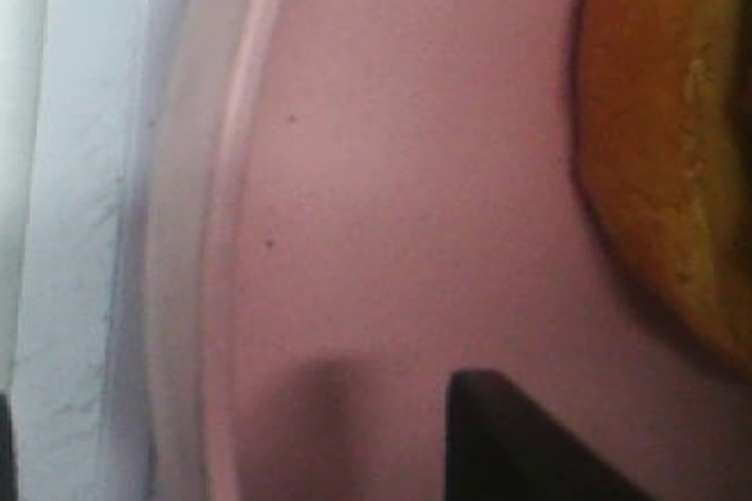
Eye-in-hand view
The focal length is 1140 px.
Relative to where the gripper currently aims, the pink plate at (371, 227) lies 0.022 meters right and 0.008 meters up.
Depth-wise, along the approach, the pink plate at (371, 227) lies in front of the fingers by 0.044 meters.
